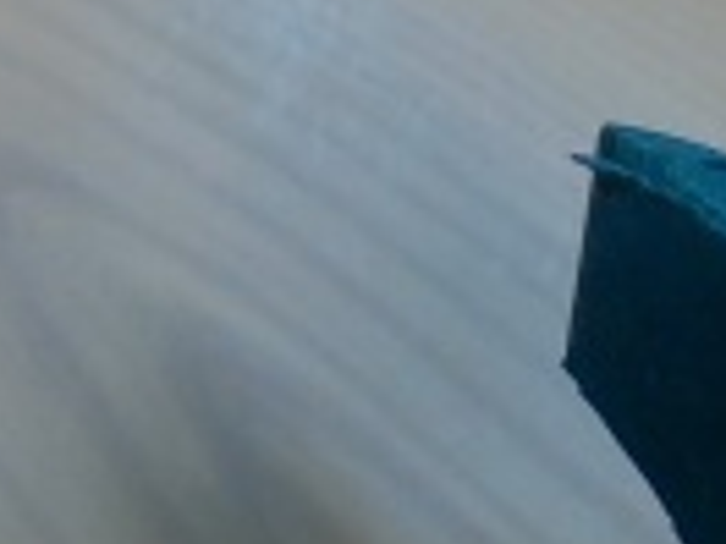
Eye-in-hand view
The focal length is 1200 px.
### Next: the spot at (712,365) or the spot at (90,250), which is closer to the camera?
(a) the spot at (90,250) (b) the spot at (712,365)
b

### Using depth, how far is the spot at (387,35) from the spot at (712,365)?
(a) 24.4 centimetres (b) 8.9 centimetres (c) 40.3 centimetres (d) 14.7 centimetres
b

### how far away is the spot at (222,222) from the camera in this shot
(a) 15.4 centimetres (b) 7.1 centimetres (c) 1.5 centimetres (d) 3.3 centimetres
a

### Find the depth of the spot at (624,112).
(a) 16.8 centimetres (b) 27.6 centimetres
a

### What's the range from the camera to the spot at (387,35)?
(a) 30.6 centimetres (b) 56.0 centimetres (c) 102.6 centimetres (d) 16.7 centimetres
d

